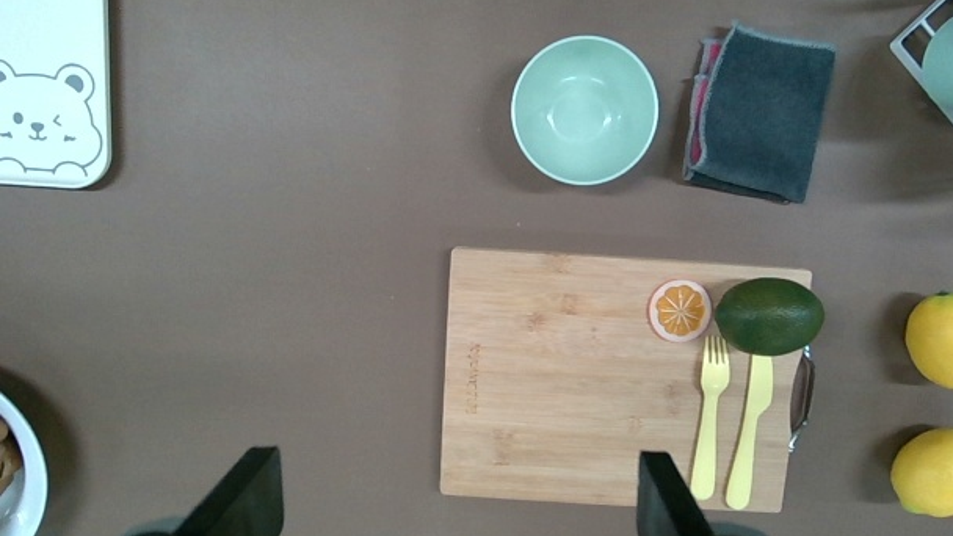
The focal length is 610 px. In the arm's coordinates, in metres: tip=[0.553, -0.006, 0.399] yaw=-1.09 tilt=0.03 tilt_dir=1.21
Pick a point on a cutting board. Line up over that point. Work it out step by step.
Cutting board: pixel (561, 380)
Spot straight below the gripper: (497, 270)
Error right in the picture ≈ 0.058 m
Error up in the picture ≈ -0.103 m
Picture right, in the arm's axes = (cos(yaw), sin(yaw)) = (cos(-1.09), sin(-1.09)) = (0.462, -0.887)
Picture up, in the arm's axes = (-sin(yaw), cos(yaw)) = (0.887, 0.462)
Move = error right · picture right + error up · picture up = 0.058 · (0.462, -0.887) + (-0.103) · (0.887, 0.462) = (-0.065, -0.099) m
Goal = tip + move = (0.553, -0.006) + (-0.065, -0.099) = (0.488, -0.105) m
Length of the move = √((-0.065)² + (-0.099)²) = 0.118 m
Lined up already (within 0.02 m)? 0.118 ≥ 0.02, so no
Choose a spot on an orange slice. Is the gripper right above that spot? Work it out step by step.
Orange slice: pixel (681, 304)
Spot straight below the gripper: (497, 270)
Error right in the picture ≈ 0.164 m
Error up in the picture ≈ -0.033 m
Picture right, in the arm's axes = (cos(yaw), sin(yaw)) = (cos(-1.09), sin(-1.09)) = (0.462, -0.887)
Picture up, in the arm's axes = (-sin(yaw), cos(yaw)) = (0.887, 0.462)
Move = error right · picture right + error up · picture up = 0.164 · (0.462, -0.887) + (-0.033) · (0.887, 0.462) = (0.046, -0.161) m
Goal = tip + move = (0.553, -0.006) + (0.046, -0.161) = (0.599, -0.167) m
Length of the move = √(0.046² + (-0.161)²) = 0.167 m
Lined up (within 0.02 m)? 0.167 ≥ 0.02, so no
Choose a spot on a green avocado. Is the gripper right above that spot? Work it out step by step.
Green avocado: pixel (768, 314)
Spot straight below the gripper: (497, 270)
Error right in the picture ≈ 0.223 m
Error up in the picture ≈ -0.032 m
Picture right, in the arm's axes = (cos(yaw), sin(yaw)) = (cos(-1.09), sin(-1.09)) = (0.462, -0.887)
Picture up, in the arm's axes = (-sin(yaw), cos(yaw)) = (0.887, 0.462)
Move = error right · picture right + error up · picture up = 0.223 · (0.462, -0.887) + (-0.032) · (0.887, 0.462) = (0.075, -0.213) m
Goal = tip + move = (0.553, -0.006) + (0.075, -0.213) = (0.628, -0.219) m
Length of the move = √(0.075² + (-0.213)²) = 0.226 m
Lined up (within 0.02 m)? 0.226 ≥ 0.02, so no
